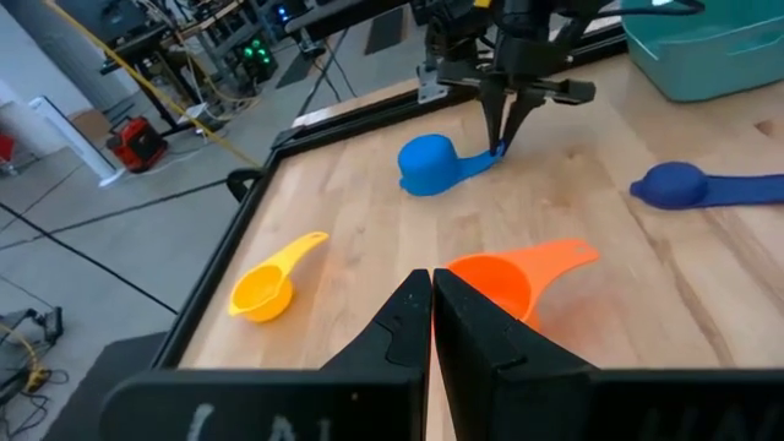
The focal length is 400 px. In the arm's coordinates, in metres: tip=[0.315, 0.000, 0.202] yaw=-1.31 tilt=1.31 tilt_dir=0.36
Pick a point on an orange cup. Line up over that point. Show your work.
Orange cup: at (510, 275)
Spot straight below the gripper: below the image
Offset right in the image ~ 0.029 m
Offset up in the image ~ 0.153 m
Image right, in the arm's axes = (cos(yaw), sin(yaw)) = (cos(-1.31), sin(-1.31)) = (0.258, -0.966)
Image up, in the arm's axes = (-sin(yaw), cos(yaw)) = (0.966, 0.258)
Move = offset right * image right + offset up * image up = 0.029 * (0.258, -0.966) + 0.153 * (0.966, 0.258) = (0.155, 0.011) m
Goal = tip + move = (0.315, 0.000) + (0.155, 0.011) = (0.470, 0.011) m
Distance to move = sqrt(0.155**2 + 0.011**2) = 0.155 m
Already lined up (within 0.02 m)? 0.155 >= 0.02, so no
